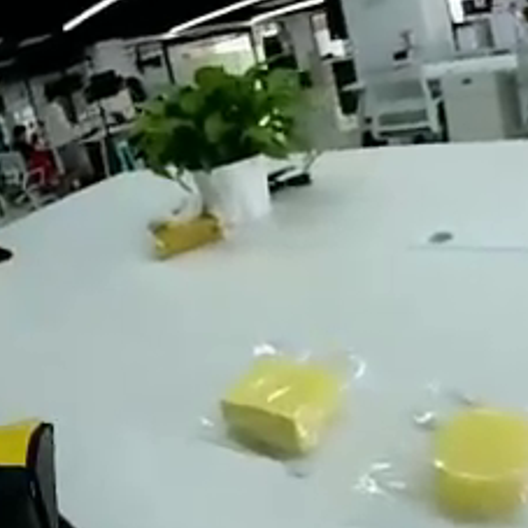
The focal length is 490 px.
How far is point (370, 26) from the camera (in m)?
5.518
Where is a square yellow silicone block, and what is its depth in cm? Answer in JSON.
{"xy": [282, 405], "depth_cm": 38.1}
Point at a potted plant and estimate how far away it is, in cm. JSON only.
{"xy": [208, 133], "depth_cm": 84.5}
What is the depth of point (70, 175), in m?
5.624
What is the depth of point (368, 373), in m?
0.460
